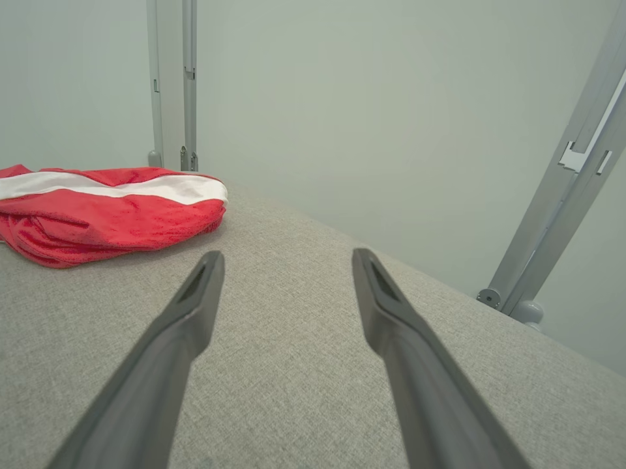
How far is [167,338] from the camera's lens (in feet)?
0.239

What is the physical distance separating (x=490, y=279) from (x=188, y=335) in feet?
2.069

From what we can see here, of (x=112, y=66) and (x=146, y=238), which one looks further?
(x=112, y=66)

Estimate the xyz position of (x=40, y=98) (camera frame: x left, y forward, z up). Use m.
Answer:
(0.670, 0.705, 0.339)

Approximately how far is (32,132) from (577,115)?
43.28 inches

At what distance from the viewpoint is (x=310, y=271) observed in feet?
1.017

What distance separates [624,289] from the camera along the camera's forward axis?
0.497m

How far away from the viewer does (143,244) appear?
0.264 metres

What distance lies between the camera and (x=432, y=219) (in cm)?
64.0

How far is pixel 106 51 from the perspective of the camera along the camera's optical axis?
78.6 cm

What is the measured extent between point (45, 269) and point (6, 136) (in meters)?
0.718

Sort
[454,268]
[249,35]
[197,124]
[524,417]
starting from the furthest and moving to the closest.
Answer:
[197,124] → [249,35] → [454,268] → [524,417]

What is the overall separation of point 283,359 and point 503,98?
1.733ft

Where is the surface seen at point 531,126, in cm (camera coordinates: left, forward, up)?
(-32.5, 51.0, 16.2)

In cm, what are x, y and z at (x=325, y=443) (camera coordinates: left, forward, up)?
(-0.6, 16.6, -10.8)

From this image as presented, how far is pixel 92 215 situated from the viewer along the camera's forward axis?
261 mm

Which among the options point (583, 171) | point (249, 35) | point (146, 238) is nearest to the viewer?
point (146, 238)

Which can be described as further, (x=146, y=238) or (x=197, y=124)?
(x=197, y=124)

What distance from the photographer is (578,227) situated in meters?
0.513

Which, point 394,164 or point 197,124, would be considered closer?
point 394,164

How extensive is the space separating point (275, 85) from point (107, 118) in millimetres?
496

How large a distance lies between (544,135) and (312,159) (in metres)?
0.444

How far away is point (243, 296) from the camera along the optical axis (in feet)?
0.845
